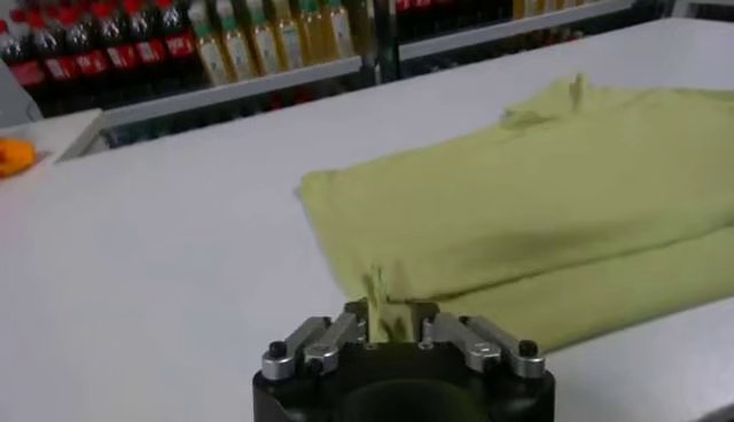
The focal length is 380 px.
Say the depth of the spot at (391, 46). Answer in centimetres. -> 102.6
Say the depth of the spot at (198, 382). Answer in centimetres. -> 24.4
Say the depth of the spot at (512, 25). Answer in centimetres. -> 118.4
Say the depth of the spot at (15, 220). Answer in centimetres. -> 44.7
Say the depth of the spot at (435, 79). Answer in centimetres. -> 64.1
